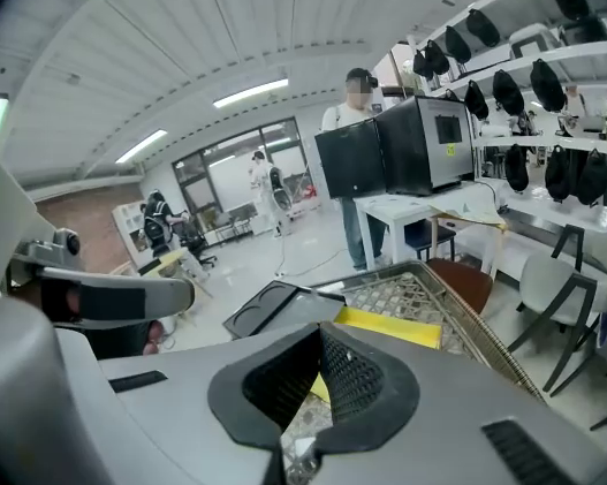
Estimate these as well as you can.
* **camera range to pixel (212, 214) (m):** 4.2
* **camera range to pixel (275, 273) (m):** 2.1
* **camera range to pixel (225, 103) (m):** 2.1
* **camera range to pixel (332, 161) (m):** 1.1
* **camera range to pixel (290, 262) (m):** 2.3
